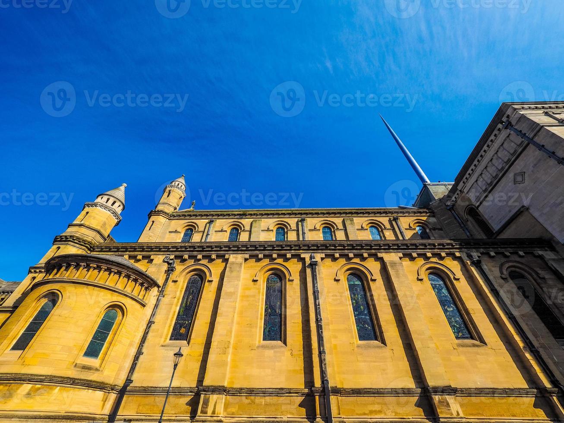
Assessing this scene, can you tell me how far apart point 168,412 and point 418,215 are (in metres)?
24.2

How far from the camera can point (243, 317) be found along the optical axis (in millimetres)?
14273

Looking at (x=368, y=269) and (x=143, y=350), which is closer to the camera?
(x=143, y=350)

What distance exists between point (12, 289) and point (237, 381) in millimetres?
28950

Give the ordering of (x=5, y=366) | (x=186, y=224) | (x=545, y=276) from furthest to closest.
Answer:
(x=186, y=224) → (x=545, y=276) → (x=5, y=366)

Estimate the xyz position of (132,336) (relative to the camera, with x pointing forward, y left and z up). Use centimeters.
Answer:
(1346, 814, -682)

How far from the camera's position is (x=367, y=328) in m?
14.0

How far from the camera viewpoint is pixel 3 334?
1192 cm

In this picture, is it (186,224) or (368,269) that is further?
(186,224)

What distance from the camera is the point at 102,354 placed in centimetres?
1233

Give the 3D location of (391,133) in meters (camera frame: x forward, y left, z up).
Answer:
(69.12, -30.49, 21.88)

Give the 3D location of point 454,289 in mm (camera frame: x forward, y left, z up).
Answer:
(15484, -10800, -4900)

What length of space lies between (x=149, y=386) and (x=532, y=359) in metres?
18.8

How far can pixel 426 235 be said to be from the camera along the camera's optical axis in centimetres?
2281

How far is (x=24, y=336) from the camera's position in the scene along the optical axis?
11797 mm

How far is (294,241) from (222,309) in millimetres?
6525

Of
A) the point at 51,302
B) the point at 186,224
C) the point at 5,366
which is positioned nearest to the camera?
the point at 5,366

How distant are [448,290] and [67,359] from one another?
20.8m

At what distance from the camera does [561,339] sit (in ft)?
42.6

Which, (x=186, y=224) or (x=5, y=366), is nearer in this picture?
(x=5, y=366)

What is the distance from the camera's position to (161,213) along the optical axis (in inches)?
949

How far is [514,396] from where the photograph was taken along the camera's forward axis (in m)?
11.4

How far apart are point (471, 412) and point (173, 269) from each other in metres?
17.4
